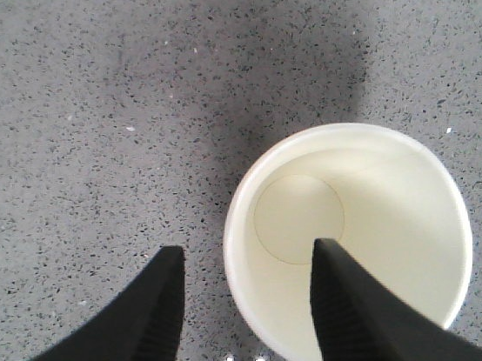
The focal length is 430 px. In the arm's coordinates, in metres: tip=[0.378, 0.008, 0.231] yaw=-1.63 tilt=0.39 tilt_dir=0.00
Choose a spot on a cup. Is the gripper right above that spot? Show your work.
Cup: pixel (357, 184)
Going straight down, the gripper lands at: (247, 257)
Error right in the picture: about 0.054 m
Error up in the picture: about 0.021 m
Picture right, in the arm's axes = (cos(yaw), sin(yaw)) = (cos(-1.63), sin(-1.63)) = (-0.059, -0.998)
Picture up, in the arm's axes = (-sin(yaw), cos(yaw)) = (0.998, -0.059)
Move = error right * picture right + error up * picture up = 0.054 * (-0.059, -0.998) + 0.021 * (0.998, -0.059) = (0.018, -0.055) m
Goal = tip + move = (0.378, 0.008) + (0.018, -0.055) = (0.396, -0.047) m
Distance to move = sqrt(0.018^2 + (-0.055)^2) = 0.058 m
Lined up (within 0.02 m)? 0.058 >= 0.02, so no
